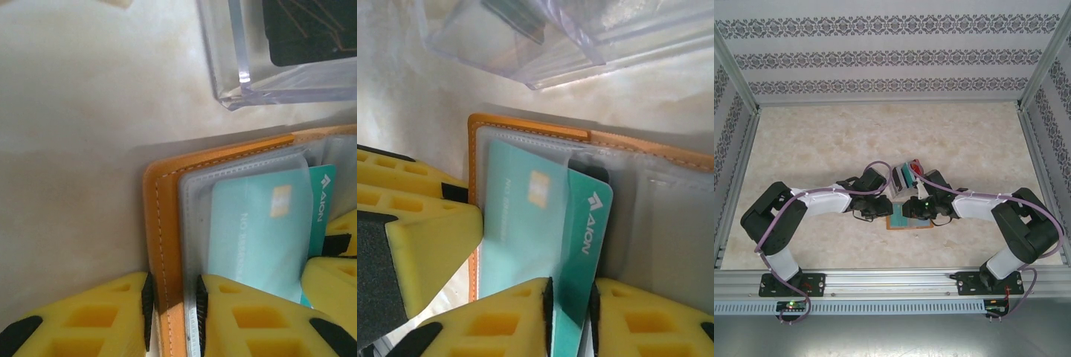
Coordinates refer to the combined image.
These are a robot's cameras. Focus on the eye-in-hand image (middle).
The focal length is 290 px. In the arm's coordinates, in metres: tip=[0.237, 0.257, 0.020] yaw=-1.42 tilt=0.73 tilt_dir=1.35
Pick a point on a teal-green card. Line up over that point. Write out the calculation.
Teal-green card: at (585, 224)
Going straight down, the gripper lands at: (572, 292)
Error right in the image ≈ 0.006 m
Error up in the image ≈ 0.024 m
Image right, in the arm's axes = (cos(yaw), sin(yaw)) = (cos(-1.42), sin(-1.42)) = (0.150, -0.989)
Image up, in the arm's axes = (-sin(yaw), cos(yaw)) = (0.989, 0.150)
Move = error right * image right + error up * image up = 0.006 * (0.150, -0.989) + 0.024 * (0.989, 0.150) = (0.025, -0.002) m
Target = tip + move = (0.237, 0.257) + (0.025, -0.002) = (0.262, 0.255) m
Distance to move = sqrt(0.025^2 + (-0.002)^2) = 0.025 m
Lined up before moving (within 0.02 m)? 0.025 >= 0.02, so no
